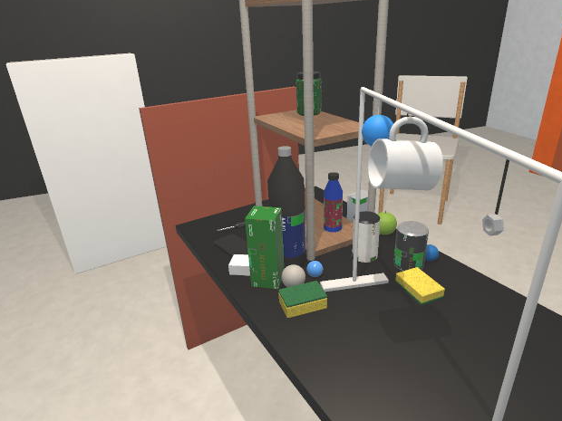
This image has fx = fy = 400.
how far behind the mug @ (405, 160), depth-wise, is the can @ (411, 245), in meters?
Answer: 0.37
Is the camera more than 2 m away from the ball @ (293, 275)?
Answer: no
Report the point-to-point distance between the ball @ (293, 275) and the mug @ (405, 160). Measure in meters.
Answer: 0.43
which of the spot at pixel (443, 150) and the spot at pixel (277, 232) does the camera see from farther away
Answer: spot at pixel (443, 150)
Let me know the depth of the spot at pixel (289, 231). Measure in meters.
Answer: 0.96
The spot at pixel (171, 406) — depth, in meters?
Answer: 1.41
